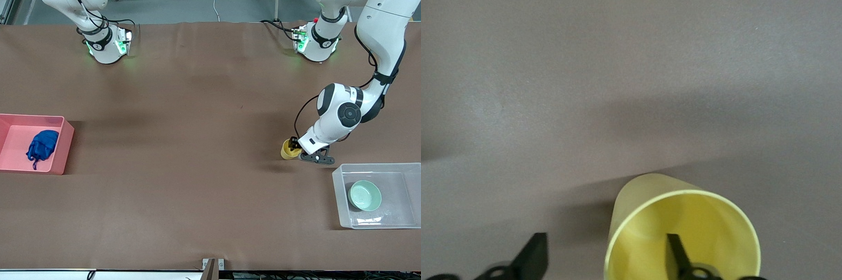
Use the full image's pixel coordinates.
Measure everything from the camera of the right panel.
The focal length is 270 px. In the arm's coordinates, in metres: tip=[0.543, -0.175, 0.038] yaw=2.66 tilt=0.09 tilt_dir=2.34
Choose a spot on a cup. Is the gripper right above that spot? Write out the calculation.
Cup: pixel (703, 220)
Where the gripper would land: (606, 254)
Error right in the picture ≈ 0.066 m
Error up in the picture ≈ 0.013 m
Picture right, in the arm's axes = (cos(yaw), sin(yaw)) = (cos(2.66), sin(2.66)) = (-0.886, 0.463)
Picture up, in the arm's axes = (-sin(yaw), cos(yaw)) = (-0.463, -0.886)
Move = error right × picture right + error up × picture up = 0.066 × (-0.886, 0.463) + 0.013 × (-0.463, -0.886) = (-0.064, 0.019) m
Target = tip + move = (0.543, -0.175) + (-0.064, 0.019) = (0.479, -0.156) m
Distance to move = √((-0.064)² + 0.019²) = 0.067 m
Lined up (within 0.02 m)? 0.067 ≥ 0.02, so no
